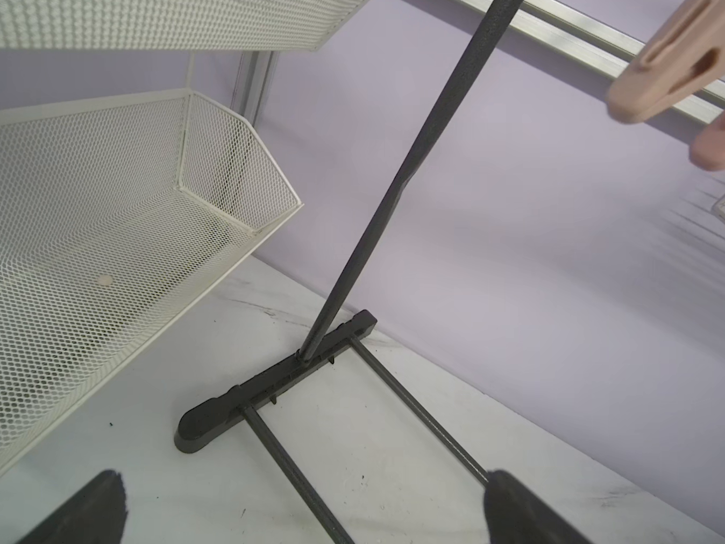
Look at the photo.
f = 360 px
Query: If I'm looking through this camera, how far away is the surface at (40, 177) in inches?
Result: about 8.2 inches
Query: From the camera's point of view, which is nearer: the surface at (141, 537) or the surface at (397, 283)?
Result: the surface at (141, 537)
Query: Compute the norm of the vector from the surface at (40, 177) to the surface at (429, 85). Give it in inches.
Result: about 15.4 inches
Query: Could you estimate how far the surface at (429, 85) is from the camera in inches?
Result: about 17.3 inches
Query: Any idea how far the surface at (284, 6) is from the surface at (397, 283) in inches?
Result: about 15.8 inches
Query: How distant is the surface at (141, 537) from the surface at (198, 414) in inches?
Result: about 3.7 inches
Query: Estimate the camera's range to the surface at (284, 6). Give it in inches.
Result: about 7.5 inches
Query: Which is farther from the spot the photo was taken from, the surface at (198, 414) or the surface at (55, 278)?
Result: the surface at (198, 414)
